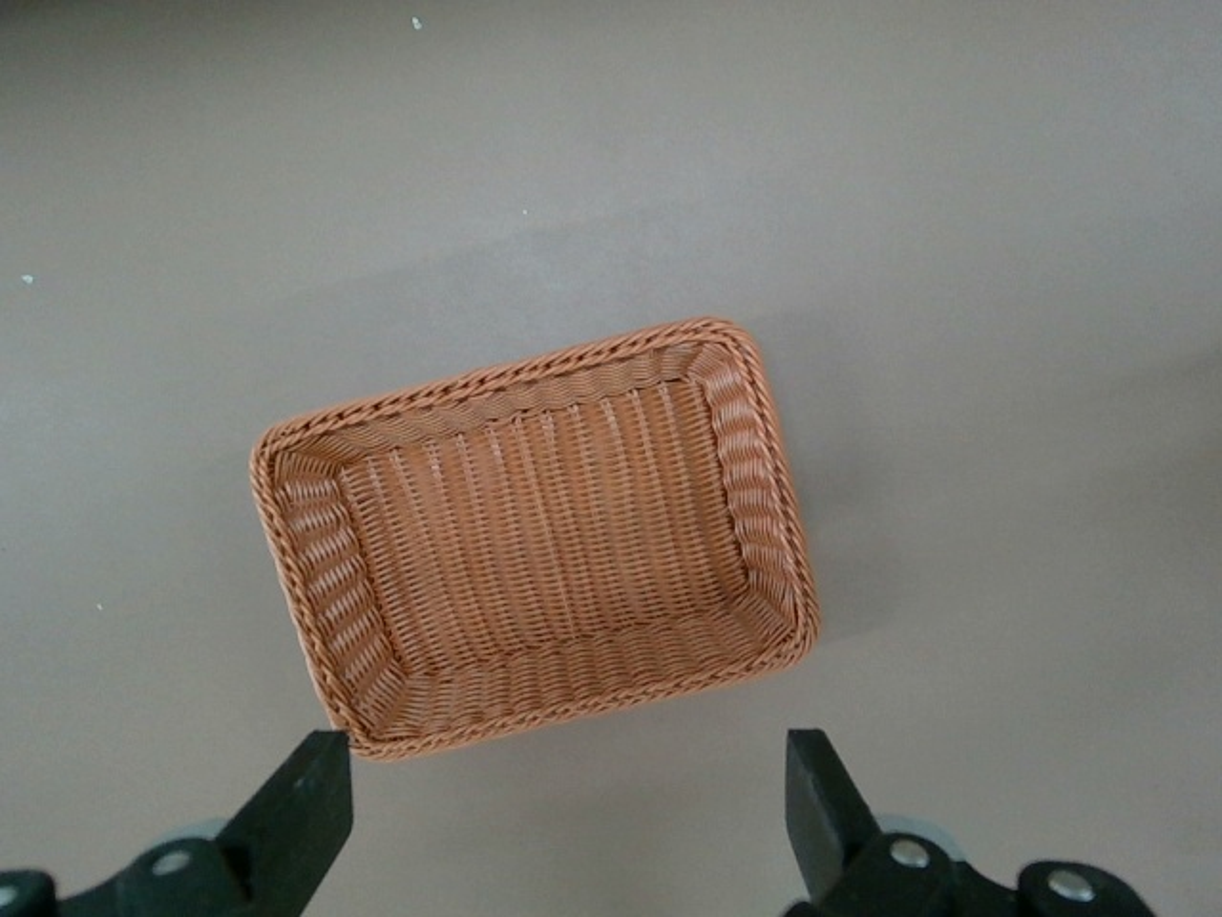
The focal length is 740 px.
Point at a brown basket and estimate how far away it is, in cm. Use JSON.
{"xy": [558, 535], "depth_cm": 54.8}
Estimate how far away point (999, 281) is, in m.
0.530
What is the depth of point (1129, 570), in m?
0.560
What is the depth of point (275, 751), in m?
0.573
